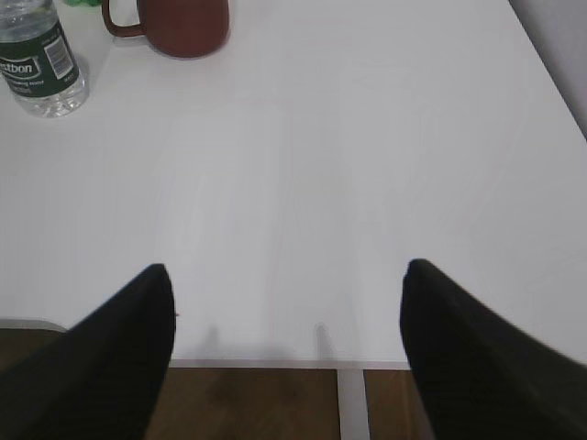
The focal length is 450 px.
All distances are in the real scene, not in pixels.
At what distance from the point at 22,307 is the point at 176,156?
171 millimetres

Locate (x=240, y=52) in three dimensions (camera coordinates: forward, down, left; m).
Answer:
(0.497, -0.166, 0.060)

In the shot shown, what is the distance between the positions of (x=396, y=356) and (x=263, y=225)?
14.4 cm

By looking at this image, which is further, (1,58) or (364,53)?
(364,53)

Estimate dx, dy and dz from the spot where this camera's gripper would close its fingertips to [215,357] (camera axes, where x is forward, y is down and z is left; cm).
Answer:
(19.2, 8.2, 5.5)

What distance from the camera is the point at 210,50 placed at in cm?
48.3

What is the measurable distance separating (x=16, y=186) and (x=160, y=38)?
0.634 ft

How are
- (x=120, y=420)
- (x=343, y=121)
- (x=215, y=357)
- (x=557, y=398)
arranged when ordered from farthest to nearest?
(x=343, y=121) → (x=215, y=357) → (x=120, y=420) → (x=557, y=398)

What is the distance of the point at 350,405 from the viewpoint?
0.967 ft

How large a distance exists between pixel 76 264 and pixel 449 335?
1.074 feet

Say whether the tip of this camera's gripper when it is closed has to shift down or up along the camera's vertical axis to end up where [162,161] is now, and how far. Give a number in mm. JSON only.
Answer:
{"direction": "up", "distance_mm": 63}

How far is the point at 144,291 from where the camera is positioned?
0.099 meters

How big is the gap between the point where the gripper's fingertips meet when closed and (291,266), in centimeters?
23.5

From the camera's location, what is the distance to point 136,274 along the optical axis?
35.1cm

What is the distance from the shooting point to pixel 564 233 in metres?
0.377

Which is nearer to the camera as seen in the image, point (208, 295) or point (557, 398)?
point (557, 398)

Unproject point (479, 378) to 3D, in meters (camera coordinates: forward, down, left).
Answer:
(0.079, 0.030, -0.032)

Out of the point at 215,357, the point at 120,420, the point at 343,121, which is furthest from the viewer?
the point at 343,121

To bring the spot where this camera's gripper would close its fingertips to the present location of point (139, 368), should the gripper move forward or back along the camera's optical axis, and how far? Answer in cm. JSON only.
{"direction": "back", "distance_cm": 2.6}

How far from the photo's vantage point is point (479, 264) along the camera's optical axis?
0.360 meters

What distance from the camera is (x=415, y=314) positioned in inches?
4.36

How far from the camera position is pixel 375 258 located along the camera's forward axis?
1.184 ft

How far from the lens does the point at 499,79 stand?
480 mm

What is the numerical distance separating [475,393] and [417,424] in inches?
9.37

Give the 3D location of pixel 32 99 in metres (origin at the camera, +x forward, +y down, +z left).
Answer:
(0.402, -0.092, 0.233)

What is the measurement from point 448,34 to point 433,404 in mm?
504
